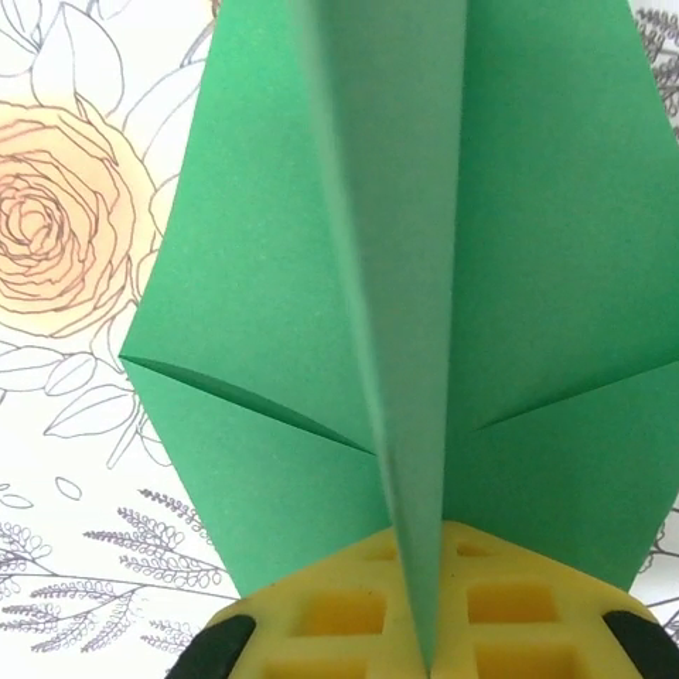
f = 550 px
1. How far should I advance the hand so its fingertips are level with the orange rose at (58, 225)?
2.2 cm.
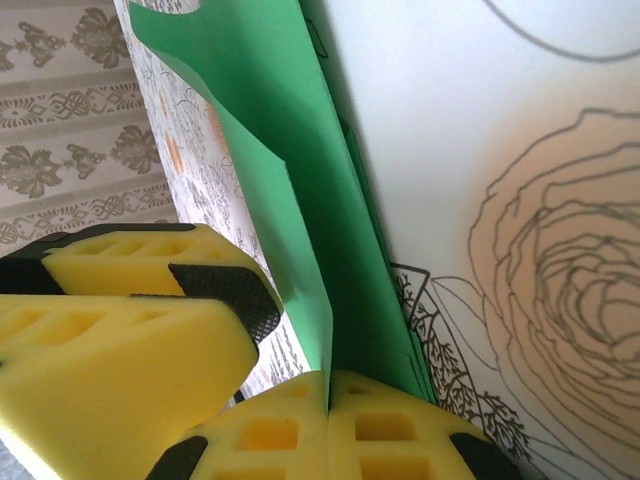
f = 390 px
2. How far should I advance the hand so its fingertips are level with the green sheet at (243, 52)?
3.0 cm.
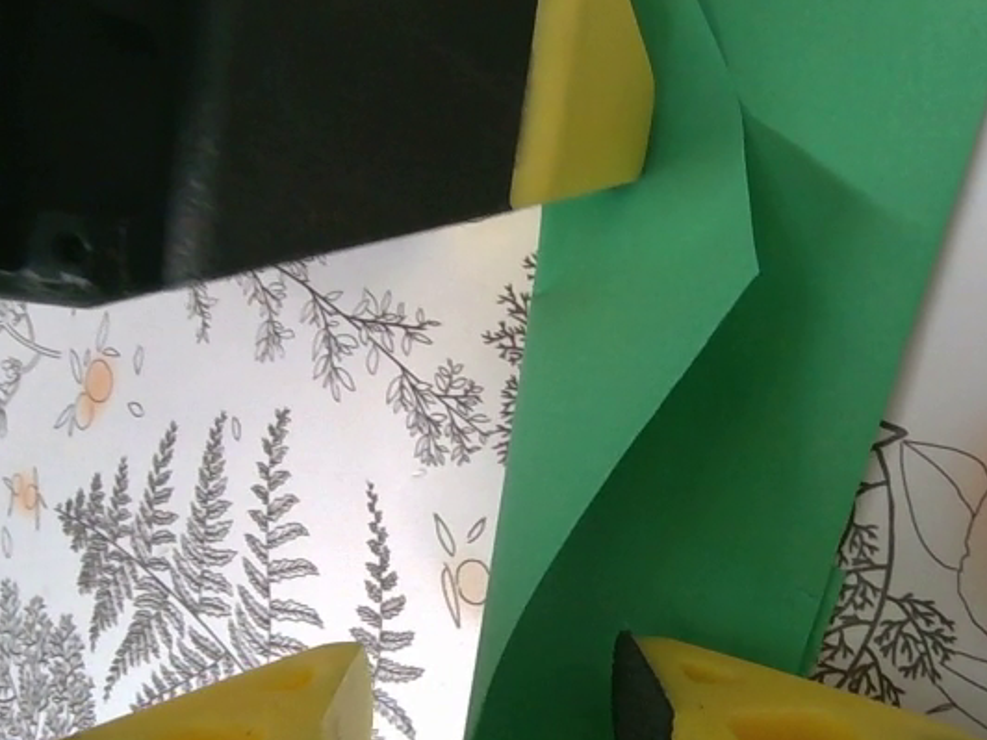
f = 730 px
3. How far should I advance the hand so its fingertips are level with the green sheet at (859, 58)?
3.7 cm.
